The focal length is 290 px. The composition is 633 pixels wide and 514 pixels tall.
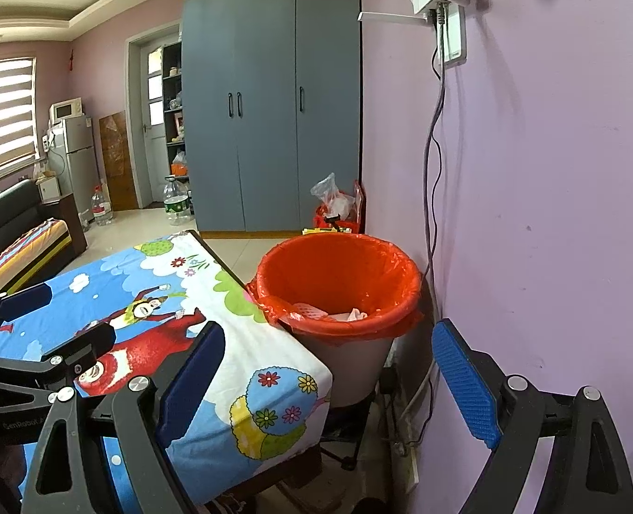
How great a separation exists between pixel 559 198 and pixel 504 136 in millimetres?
95

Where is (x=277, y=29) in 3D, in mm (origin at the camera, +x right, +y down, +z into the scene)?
(-265, -1415, 1370)

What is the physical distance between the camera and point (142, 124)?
106.86 inches

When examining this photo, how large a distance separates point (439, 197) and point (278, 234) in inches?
68.29

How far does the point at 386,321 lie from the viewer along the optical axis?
1.205 feet

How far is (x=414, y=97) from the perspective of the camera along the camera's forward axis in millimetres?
483

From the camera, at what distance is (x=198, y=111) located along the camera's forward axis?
1.642 meters

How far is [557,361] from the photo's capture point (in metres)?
0.138

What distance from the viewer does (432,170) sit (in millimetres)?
415

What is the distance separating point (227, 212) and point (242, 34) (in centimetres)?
126.2

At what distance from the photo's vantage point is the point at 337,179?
6.055ft

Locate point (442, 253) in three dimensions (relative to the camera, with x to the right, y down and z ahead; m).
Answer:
(0.183, -0.005, 0.392)

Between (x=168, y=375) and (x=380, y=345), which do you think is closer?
(x=168, y=375)

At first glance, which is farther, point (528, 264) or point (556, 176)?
point (528, 264)

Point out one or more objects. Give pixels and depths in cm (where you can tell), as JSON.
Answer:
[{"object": "purple wall", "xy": [561, 220], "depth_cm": 14.2}, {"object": "cable", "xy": [435, 150]}, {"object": "trash bin", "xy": [338, 308], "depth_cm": 60.0}]

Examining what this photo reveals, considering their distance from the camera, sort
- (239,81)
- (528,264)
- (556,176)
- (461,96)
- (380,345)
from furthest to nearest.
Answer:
(239,81), (380,345), (461,96), (528,264), (556,176)

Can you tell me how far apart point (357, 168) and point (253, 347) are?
1.641 m

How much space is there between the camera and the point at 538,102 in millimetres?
144
